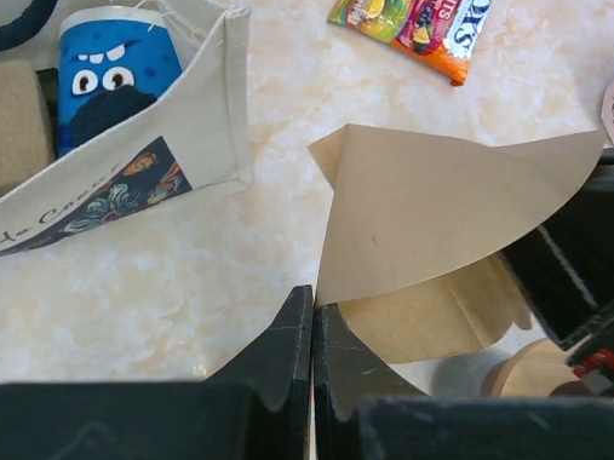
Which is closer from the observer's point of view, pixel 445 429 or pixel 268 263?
pixel 445 429

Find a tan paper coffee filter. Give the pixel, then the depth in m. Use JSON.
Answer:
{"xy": [436, 205], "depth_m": 0.163}

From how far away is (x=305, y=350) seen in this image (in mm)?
95

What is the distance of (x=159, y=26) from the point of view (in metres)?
0.357

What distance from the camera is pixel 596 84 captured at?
545 mm

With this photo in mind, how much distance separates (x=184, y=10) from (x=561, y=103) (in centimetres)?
46.5

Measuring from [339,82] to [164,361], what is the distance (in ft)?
1.047

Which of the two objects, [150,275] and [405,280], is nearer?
[405,280]

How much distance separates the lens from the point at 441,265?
147 millimetres

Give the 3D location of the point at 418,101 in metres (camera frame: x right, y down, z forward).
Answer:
(0.117, -0.136, 0.501)

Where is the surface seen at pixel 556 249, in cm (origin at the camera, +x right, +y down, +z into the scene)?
(8.8, 0.7, 16.5)

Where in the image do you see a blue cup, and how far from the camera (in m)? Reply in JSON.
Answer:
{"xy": [115, 72], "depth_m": 0.340}

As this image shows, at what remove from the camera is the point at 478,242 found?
0.151 m

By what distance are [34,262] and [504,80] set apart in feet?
1.664

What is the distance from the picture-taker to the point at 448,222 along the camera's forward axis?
157mm

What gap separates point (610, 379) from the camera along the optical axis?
5.74 inches

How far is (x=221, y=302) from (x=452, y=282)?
0.271 meters

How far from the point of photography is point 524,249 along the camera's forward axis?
0.179 m
